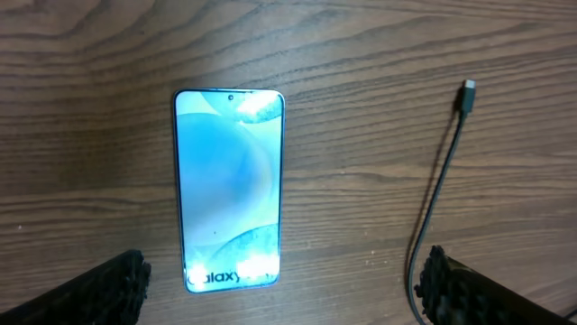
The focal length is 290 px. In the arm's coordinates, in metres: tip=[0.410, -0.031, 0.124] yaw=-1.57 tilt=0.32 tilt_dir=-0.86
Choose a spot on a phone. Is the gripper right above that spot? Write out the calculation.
Phone: at (229, 120)
Spot straight below the gripper: (246, 168)
Offset right in the image ≈ -0.010 m
Offset up in the image ≈ 0.034 m
Image right, in the arm's axes = (cos(yaw), sin(yaw)) = (cos(-1.57), sin(-1.57)) = (0.001, -1.000)
Image up, in the arm's axes = (-sin(yaw), cos(yaw)) = (1.000, 0.001)
Move = offset right · image right + offset up · image up = -0.010 · (0.001, -1.000) + 0.034 · (1.000, 0.001) = (0.034, 0.010) m
Target = tip + move = (0.410, -0.031) + (0.034, 0.010) = (0.444, -0.021) m
Length of the move = √(0.034² + 0.010²) = 0.035 m
Lined up (within 0.02 m)? 0.035 ≥ 0.02, so no
